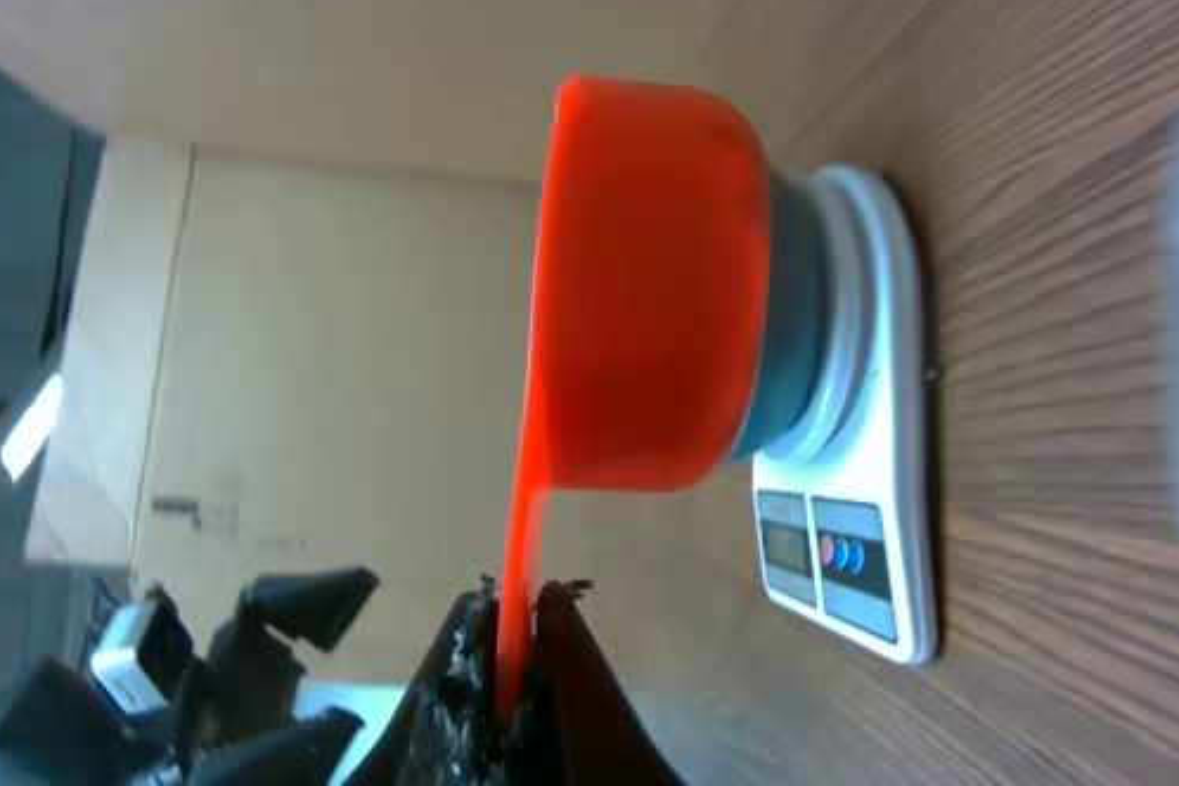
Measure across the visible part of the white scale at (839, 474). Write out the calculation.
Actual size ≈ 21.5 cm
Edges: (830, 166), (847, 637)
Apparent size = √((847 − 830)² + (637 − 166)²) = 471 px
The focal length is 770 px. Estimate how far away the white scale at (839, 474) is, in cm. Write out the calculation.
Depth = focal length × actual size / apparent size = 770 × 21.5 / 471 = 35.1 cm
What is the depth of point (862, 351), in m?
0.316
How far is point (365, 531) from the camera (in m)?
1.135
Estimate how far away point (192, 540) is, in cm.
110.2
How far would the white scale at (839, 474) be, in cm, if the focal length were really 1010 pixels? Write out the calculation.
Depth = focal length × actual size / apparent size = 1010 × 21.5 / 471 = 46.1 cm
